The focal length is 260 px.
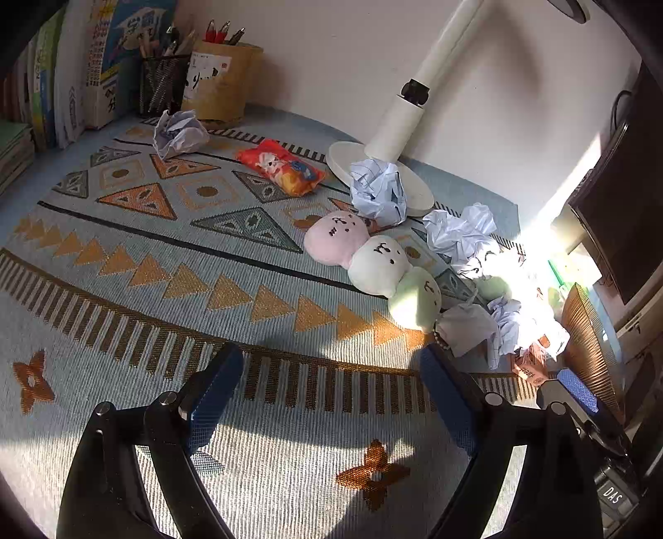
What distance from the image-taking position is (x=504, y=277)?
228mm

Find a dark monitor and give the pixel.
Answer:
[622, 216]

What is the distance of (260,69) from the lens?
0.912 feet

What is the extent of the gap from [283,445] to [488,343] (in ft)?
0.54

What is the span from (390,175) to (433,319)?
125 mm

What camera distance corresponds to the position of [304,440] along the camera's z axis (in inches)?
4.19

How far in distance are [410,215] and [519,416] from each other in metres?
0.25

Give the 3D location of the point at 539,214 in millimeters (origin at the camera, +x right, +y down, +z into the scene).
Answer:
(490, -144, 429)

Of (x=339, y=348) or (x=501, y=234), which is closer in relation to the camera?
(x=339, y=348)

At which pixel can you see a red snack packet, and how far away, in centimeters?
(282, 170), 21.0 centimeters

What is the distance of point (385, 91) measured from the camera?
30.2cm

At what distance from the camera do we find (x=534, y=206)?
41.5 centimetres

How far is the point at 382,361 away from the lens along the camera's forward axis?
152mm

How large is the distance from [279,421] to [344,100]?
40.1 centimetres

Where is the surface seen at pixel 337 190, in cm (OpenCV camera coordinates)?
(0.9, -9.3, 26.2)

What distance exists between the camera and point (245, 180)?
0.712 ft

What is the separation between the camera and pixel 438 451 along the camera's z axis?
4.79 inches

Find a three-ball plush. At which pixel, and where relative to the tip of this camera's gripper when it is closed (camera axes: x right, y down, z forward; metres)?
[373, 265], offset (0.030, -0.042, 0.036)

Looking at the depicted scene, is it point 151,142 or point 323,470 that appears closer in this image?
point 323,470
